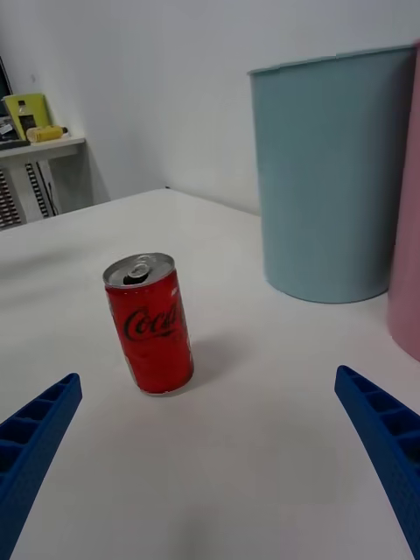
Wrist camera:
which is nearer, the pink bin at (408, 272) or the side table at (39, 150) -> The pink bin.
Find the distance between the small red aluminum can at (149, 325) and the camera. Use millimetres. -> 239 mm.
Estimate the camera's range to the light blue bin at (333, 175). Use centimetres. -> 29.5 cm.
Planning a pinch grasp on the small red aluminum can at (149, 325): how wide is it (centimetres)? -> 5.1 cm.
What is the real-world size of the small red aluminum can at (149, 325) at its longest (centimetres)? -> 11.1 cm.
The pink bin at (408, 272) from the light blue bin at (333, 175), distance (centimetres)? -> 10.1 cm.
